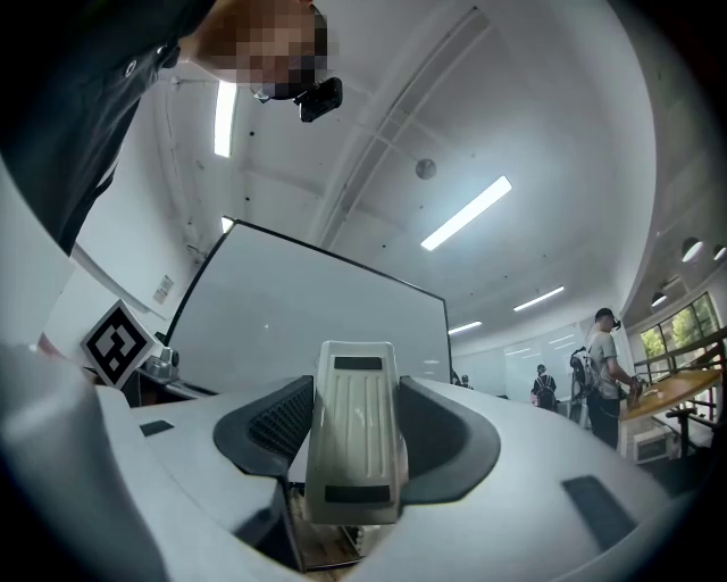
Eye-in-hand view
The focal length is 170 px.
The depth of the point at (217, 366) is 402 millimeters.
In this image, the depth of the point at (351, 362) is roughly 98 millimeters.
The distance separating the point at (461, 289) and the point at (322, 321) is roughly 4413 millimeters.
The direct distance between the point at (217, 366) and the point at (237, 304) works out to 213 millimeters.
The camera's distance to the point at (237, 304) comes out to 508 millimeters.
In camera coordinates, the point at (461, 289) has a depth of 4103 millimeters.
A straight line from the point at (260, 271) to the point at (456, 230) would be 1918 millimeters long.
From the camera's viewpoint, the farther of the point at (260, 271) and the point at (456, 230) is the point at (456, 230).
